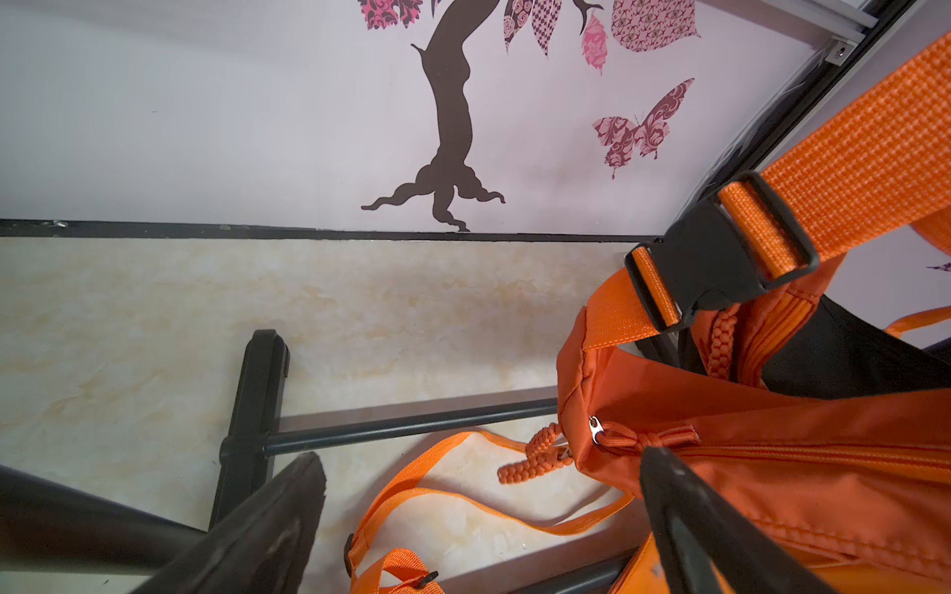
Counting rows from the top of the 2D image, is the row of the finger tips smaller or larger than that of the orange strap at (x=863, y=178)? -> Larger.
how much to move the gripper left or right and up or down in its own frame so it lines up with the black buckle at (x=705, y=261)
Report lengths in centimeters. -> Right by 10 cm and up by 3 cm.
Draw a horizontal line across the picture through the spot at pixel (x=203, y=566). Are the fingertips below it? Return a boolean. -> False.
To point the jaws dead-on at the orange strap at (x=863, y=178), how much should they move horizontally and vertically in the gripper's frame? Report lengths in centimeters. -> Right by 13 cm and up by 7 cm.
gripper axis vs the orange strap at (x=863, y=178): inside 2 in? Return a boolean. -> False
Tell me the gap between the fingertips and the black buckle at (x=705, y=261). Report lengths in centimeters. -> 12 cm.
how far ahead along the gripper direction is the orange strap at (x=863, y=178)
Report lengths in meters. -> 0.05 m.
